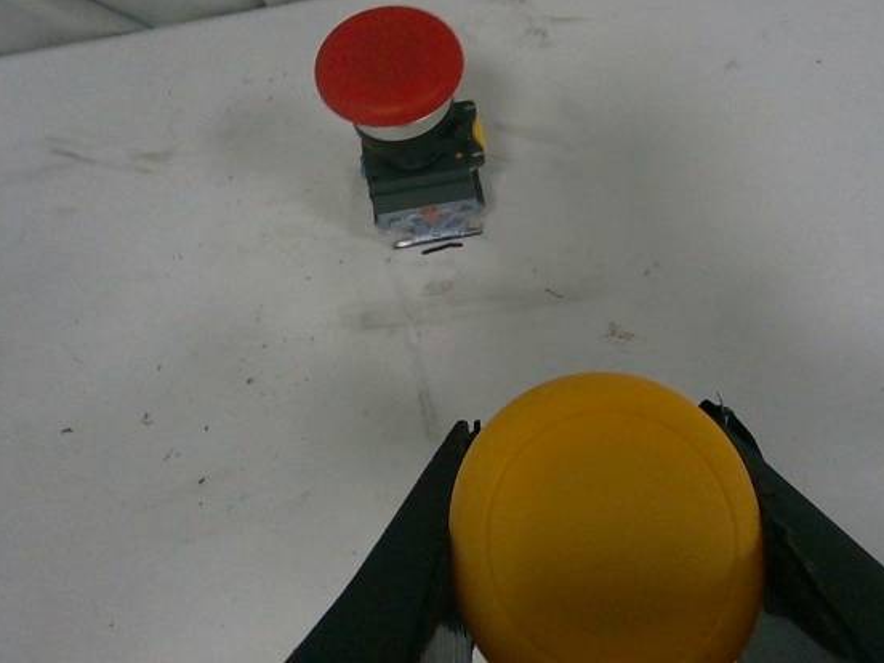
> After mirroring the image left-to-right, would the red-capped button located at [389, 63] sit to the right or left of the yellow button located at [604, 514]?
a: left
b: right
b
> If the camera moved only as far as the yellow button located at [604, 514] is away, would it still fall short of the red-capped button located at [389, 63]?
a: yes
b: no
a
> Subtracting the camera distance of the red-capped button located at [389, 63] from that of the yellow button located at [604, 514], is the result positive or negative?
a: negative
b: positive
a
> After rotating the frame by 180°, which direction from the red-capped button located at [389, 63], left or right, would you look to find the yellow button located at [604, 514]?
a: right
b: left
b
